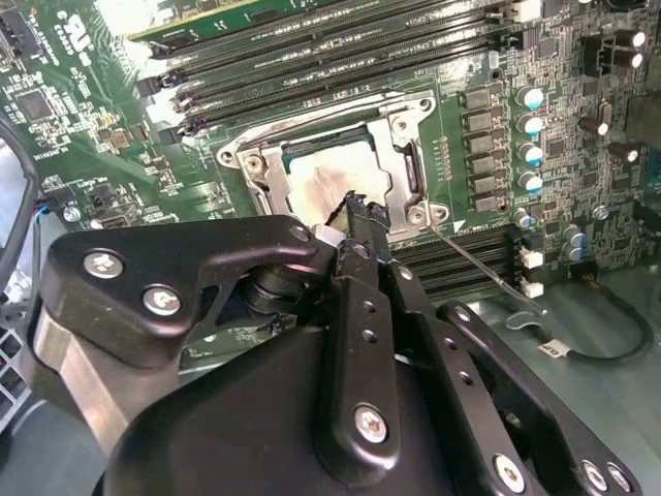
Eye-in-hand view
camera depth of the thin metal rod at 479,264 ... 218 mm.
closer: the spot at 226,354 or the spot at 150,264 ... The spot at 150,264.
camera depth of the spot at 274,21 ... 162 mm.
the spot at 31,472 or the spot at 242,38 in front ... The spot at 242,38.
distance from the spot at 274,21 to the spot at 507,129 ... 114 mm.
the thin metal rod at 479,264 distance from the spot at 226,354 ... 161 mm.
